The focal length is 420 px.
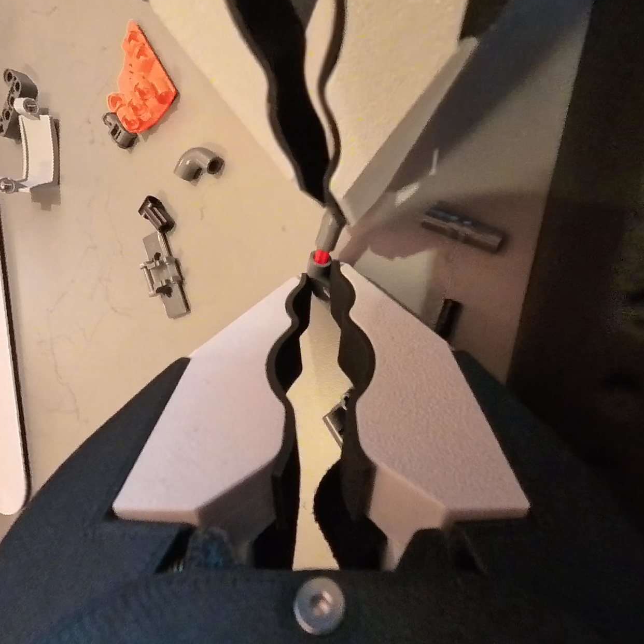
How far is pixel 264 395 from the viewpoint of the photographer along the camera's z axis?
0.08 metres

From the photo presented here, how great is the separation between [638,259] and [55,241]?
247mm

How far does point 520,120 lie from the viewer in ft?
0.40

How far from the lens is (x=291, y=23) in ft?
0.28

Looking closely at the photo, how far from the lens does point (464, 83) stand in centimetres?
12.6

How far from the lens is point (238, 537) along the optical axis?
7.1 cm

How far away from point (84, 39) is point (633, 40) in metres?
0.21

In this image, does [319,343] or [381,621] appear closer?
[381,621]

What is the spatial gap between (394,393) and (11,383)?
0.26m

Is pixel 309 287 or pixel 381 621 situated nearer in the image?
pixel 381 621

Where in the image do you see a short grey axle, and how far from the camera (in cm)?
[461,233], 12.8 cm

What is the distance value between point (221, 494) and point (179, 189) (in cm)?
14.8

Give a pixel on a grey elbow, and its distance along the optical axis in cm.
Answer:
(197, 165), 16.8 cm

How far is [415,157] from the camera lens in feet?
0.45

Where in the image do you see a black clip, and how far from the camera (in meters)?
(162, 260), 0.180 meters

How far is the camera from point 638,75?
96 mm

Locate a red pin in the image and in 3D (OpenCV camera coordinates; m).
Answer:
(319, 258), at (-0.001, -0.021, 0.142)

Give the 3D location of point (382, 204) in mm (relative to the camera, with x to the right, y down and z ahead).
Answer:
(21, -40, 142)

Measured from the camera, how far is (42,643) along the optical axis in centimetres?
4.7

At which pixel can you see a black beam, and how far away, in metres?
(11, 110), 0.209 metres

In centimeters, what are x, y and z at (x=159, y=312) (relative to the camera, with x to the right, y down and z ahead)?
(-7.5, -0.4, 19.5)

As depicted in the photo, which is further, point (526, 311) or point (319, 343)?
point (319, 343)

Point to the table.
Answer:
(79,249)
